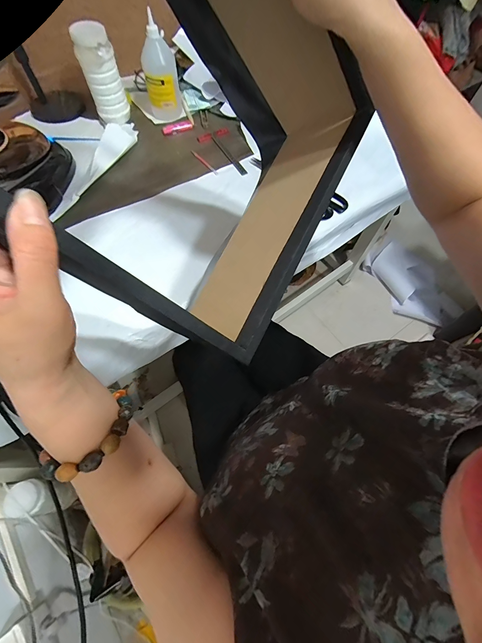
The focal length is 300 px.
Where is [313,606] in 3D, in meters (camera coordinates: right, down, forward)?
(0.039, 0.155, 0.162)

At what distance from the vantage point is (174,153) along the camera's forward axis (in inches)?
27.94

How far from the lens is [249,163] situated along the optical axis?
692 millimetres

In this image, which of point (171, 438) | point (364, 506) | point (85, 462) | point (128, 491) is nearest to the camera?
point (364, 506)

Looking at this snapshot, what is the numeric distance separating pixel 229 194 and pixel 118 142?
294mm

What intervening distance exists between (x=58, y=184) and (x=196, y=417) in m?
0.58

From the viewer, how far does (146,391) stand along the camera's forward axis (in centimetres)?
114.6

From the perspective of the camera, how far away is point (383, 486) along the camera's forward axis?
0.18m

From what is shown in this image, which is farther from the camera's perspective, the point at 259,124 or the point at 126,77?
the point at 126,77

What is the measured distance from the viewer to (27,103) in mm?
761

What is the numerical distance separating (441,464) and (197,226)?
55.6cm

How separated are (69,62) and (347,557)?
3.599 ft

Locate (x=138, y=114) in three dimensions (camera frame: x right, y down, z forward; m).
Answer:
(-0.266, -0.539, 0.771)

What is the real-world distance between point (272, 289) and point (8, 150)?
610 millimetres

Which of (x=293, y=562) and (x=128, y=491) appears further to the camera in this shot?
(x=128, y=491)

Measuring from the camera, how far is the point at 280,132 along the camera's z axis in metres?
0.43

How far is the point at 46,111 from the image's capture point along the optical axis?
75.2 centimetres

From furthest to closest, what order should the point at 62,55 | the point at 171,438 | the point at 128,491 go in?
the point at 171,438 → the point at 62,55 → the point at 128,491

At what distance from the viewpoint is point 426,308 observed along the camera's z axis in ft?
4.28

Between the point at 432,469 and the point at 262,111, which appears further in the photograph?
the point at 262,111

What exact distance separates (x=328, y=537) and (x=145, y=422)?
1014 millimetres

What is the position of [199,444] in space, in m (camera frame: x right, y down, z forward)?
(-0.088, 0.262, 0.636)

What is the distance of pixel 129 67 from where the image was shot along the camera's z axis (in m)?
0.83
